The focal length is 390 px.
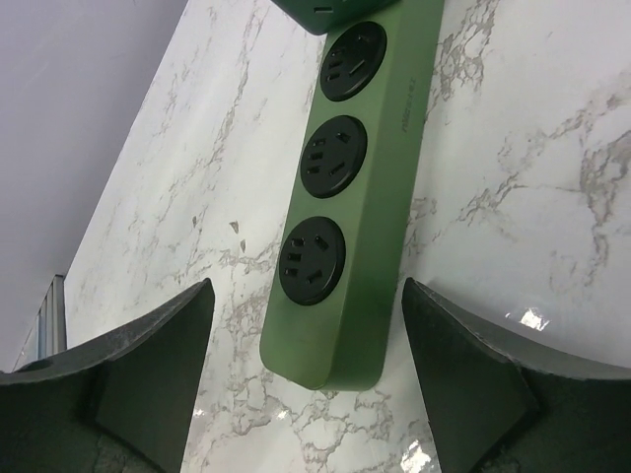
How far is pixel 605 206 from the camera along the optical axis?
0.375 feet

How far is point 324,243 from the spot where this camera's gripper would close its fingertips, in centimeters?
2.0

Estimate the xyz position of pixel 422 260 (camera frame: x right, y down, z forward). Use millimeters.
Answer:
(44, 9, 154)

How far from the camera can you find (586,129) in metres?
0.123

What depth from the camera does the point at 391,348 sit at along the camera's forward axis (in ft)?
0.506

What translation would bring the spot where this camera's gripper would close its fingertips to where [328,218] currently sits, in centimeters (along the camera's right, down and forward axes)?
(0.8, -2.8, 0.7)

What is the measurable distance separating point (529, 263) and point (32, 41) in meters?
0.587

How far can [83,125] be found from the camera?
535mm

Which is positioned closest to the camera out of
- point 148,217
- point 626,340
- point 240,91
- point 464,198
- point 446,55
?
point 626,340

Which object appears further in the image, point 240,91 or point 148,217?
point 148,217

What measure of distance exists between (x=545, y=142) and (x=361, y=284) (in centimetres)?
8.1

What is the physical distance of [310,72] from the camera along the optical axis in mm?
244

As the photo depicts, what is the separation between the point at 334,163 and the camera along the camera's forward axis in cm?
15.8

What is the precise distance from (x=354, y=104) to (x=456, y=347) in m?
0.108

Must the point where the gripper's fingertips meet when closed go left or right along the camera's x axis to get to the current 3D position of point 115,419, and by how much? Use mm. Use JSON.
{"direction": "left", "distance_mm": 37}

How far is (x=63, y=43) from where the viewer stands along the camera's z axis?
0.477 metres

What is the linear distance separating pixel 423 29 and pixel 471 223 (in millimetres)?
90

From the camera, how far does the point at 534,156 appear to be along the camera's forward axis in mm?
133

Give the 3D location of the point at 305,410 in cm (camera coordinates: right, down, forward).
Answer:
(-0.4, 8.1, 17.9)

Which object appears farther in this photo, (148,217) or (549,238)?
(148,217)

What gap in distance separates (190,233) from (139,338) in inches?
8.96

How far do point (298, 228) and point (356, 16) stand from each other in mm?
100

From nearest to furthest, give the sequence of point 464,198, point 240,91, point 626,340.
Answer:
point 626,340
point 464,198
point 240,91

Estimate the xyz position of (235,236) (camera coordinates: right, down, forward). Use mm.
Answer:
(-53, 0, 260)

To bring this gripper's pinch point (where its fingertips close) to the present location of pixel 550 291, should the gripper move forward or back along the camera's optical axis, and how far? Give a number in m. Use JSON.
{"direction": "back", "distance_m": 0.030}

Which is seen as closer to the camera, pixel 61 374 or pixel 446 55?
pixel 61 374

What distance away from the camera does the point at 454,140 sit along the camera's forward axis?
0.517 feet
